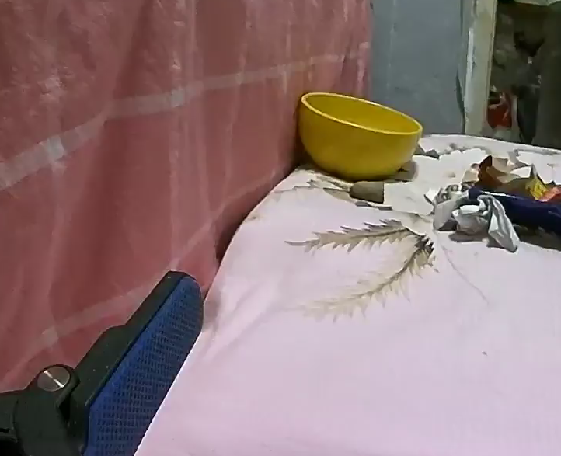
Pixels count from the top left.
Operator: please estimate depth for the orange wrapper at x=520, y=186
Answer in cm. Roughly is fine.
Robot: 34 cm.
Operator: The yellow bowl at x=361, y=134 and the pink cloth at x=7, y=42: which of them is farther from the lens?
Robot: The yellow bowl.
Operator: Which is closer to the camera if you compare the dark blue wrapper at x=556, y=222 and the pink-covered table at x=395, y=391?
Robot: The pink-covered table.
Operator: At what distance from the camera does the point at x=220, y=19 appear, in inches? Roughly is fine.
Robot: 11 in.
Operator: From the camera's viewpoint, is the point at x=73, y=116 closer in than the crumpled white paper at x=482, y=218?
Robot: Yes.
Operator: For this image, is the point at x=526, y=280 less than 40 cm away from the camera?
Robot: Yes.
